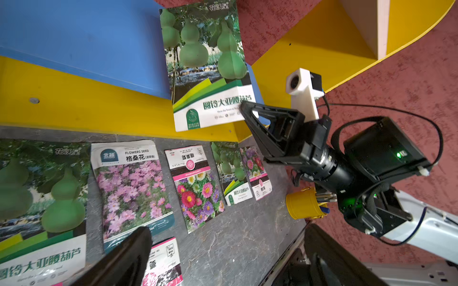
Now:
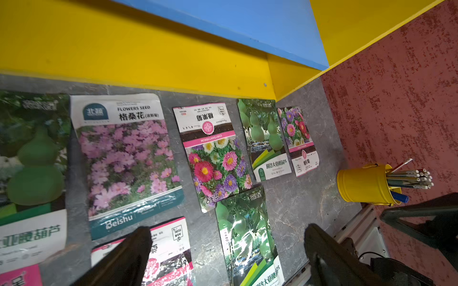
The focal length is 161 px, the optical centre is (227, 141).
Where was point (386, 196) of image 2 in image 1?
[317, 210]
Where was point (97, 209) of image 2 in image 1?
[111, 233]
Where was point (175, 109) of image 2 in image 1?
[166, 151]
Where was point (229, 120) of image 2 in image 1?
[205, 158]
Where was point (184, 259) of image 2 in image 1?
[176, 272]
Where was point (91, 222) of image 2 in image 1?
[105, 244]
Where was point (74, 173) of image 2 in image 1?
[91, 204]
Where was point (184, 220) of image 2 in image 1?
[174, 240]
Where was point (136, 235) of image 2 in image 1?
on the gripper
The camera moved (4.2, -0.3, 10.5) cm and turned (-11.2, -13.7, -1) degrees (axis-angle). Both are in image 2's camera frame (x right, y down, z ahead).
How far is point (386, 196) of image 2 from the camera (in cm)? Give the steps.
Same point in image 1: (317, 210)
Lens distortion: small, but non-square pixels can throw off triangulation
Estimated depth ≈ 39.8 cm
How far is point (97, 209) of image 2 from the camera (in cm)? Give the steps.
Same point in image 1: (111, 233)
Lens distortion: small, but non-square pixels can throw off triangulation
Estimated depth ≈ 19.0 cm
